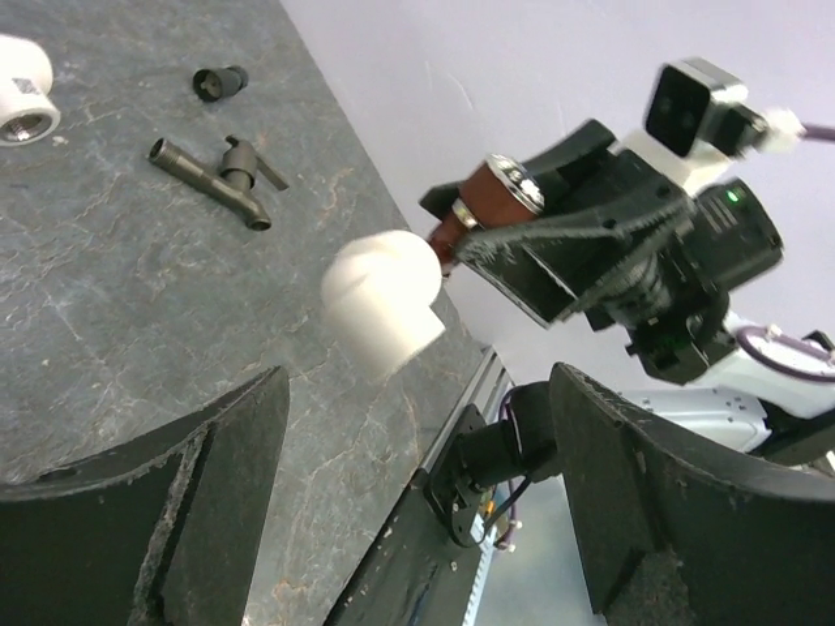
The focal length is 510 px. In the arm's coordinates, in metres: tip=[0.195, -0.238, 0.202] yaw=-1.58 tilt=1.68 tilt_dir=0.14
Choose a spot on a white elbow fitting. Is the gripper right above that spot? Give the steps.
White elbow fitting: pixel (30, 116)
Where the gripper would land: (65, 557)
Error right in the image ≈ -0.141 m
Error up in the image ≈ 0.185 m
Image right, in the arm's axes = (cos(yaw), sin(yaw)) = (cos(-1.58), sin(-1.58)) = (-0.009, -1.000)
Image up, in the arm's axes = (-sin(yaw), cos(yaw)) = (1.000, -0.009)
Move = error right × image right + error up × image up = -0.141 × (-0.009, -1.000) + 0.185 × (1.000, -0.009) = (0.186, 0.139) m
New position = tip + move = (0.195, -0.238) + (0.186, 0.139) = (0.381, -0.099) m
Length of the move = √(0.186² + 0.139²) = 0.232 m
Lined up (within 0.02 m)? 0.232 ≥ 0.02, so no
